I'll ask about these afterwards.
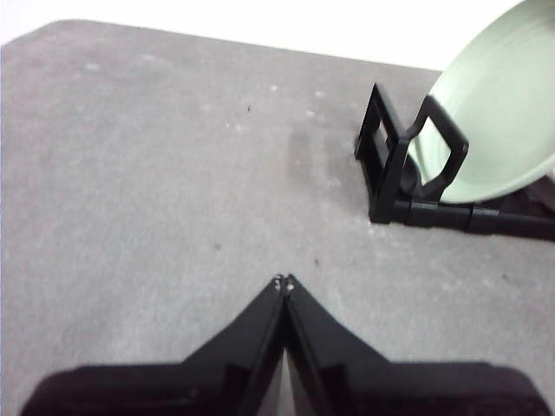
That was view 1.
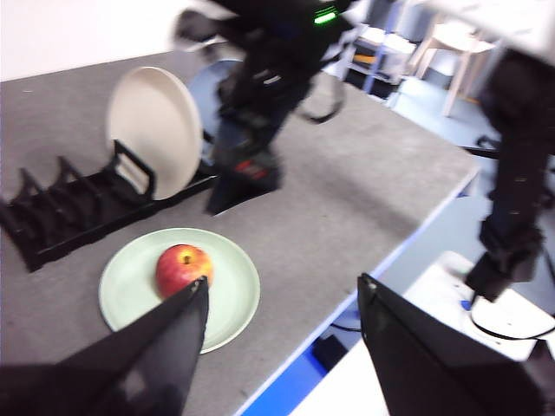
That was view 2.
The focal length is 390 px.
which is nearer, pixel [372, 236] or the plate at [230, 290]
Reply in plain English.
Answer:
Comparing pixel [372, 236] with the plate at [230, 290], the nearer to the camera is the plate at [230, 290].
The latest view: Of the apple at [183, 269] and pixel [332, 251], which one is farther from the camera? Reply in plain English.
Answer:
Given pixel [332, 251] and the apple at [183, 269], the farther one from the lens is pixel [332, 251].
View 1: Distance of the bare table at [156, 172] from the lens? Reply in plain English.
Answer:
Along the camera's viewing axis, the bare table at [156, 172] is 351 mm out.
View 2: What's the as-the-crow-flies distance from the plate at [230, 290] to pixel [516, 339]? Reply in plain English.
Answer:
The plate at [230, 290] and pixel [516, 339] are 435 mm apart.
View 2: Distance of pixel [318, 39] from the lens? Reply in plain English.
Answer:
Measured from the camera, pixel [318, 39] is 305 mm away.
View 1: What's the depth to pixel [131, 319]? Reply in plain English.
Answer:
Measured from the camera, pixel [131, 319] is 231 mm away.
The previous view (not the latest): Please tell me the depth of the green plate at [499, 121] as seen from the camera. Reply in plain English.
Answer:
The distance from the camera to the green plate at [499, 121] is 345 mm.
